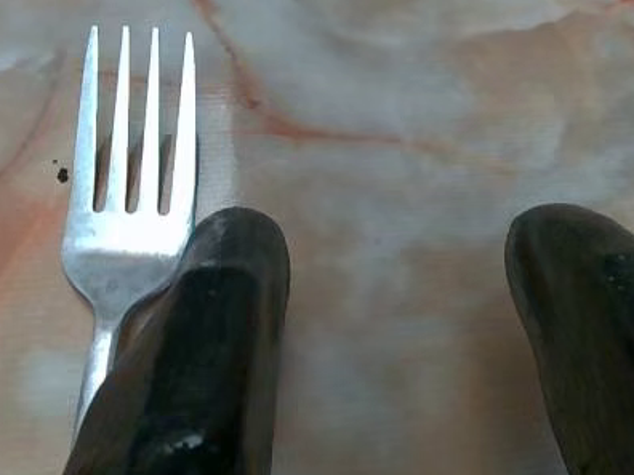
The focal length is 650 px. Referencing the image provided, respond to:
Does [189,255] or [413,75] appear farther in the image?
[413,75]

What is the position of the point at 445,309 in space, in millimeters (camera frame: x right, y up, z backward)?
(24, -13, -120)

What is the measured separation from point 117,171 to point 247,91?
0.112ft

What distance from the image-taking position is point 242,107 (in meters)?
0.136

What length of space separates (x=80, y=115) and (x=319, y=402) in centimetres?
7.5

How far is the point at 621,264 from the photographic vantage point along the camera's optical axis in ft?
0.248

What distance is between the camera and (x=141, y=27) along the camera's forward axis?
0.467 feet

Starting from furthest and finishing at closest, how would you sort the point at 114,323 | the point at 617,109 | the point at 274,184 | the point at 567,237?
the point at 617,109 → the point at 274,184 → the point at 114,323 → the point at 567,237

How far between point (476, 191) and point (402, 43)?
42mm

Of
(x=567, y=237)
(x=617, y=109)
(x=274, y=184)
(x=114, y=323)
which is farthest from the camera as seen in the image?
(x=617, y=109)

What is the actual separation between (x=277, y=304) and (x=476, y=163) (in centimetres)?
6.8

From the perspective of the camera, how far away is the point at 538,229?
3.77 inches

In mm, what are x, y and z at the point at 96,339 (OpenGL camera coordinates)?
(-37, -17, -106)

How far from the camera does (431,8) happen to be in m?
0.159

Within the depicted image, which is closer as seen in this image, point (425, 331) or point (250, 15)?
point (425, 331)

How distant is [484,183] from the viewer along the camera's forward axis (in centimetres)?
13.6

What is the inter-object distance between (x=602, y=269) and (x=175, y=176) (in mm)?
80

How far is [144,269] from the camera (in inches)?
4.45

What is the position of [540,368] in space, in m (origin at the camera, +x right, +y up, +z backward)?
(0.034, -0.020, -0.098)

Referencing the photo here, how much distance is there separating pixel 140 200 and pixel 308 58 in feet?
0.174

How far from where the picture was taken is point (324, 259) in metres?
0.121

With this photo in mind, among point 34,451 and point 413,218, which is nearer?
point 34,451

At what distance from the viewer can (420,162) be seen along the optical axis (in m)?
0.136
